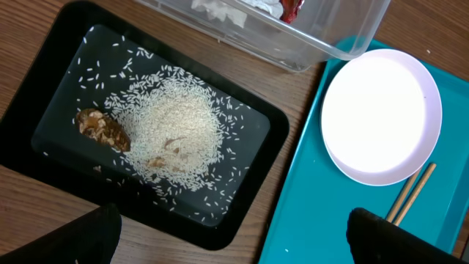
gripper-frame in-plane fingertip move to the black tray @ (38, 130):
left 22.4 cm / down 4.4 cm
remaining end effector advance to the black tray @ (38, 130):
17.1 cm
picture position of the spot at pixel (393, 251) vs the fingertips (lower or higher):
lower
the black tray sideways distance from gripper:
left 22.4 cm
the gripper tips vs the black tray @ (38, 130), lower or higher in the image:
lower
